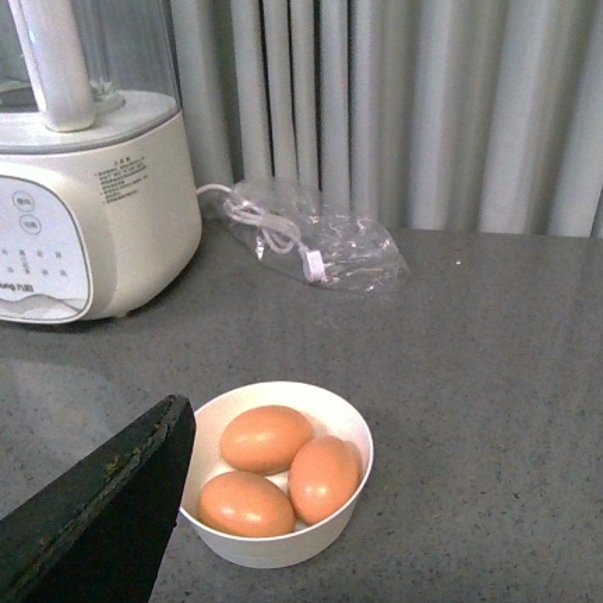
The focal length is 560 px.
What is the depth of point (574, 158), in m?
0.667
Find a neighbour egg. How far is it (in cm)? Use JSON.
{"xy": [324, 473], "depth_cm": 31.6}
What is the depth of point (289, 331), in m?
0.511
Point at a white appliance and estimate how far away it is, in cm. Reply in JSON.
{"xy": [57, 204], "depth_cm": 41.8}
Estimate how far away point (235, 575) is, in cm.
30.6
